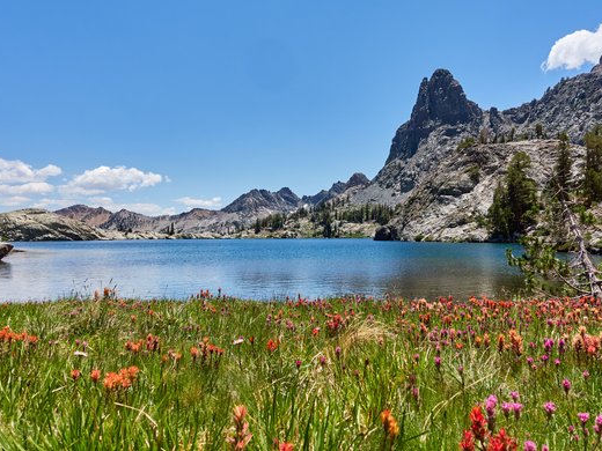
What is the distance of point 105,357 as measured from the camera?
489 centimetres

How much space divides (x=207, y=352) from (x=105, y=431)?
283 cm

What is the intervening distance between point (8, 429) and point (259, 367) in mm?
2406

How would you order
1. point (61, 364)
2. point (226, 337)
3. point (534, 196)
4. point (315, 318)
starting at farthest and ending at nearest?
point (534, 196) → point (315, 318) → point (226, 337) → point (61, 364)

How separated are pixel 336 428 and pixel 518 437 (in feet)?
4.57

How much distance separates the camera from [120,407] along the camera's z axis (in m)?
2.75

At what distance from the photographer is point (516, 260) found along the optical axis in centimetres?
1530

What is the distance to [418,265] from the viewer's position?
173 ft

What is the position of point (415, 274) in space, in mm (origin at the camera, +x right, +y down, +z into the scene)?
(12163, 5284, 41908)

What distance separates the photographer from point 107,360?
4.68 metres

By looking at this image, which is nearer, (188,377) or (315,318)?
(188,377)

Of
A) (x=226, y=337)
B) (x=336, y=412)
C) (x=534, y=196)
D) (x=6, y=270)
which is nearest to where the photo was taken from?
(x=336, y=412)

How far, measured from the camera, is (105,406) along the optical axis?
2770 millimetres

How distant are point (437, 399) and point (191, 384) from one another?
2471mm

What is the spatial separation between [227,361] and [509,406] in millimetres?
3865

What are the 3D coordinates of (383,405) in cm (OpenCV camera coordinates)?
(67, 145, 317)

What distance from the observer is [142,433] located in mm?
2348

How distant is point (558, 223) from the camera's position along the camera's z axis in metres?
15.5

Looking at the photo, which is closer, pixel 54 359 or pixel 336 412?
pixel 336 412

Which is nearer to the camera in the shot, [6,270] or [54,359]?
[54,359]

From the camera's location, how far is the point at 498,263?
168ft

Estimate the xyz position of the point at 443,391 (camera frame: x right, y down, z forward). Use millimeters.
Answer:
(1425, 1658, 3911)

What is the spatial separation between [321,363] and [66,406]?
9.32ft
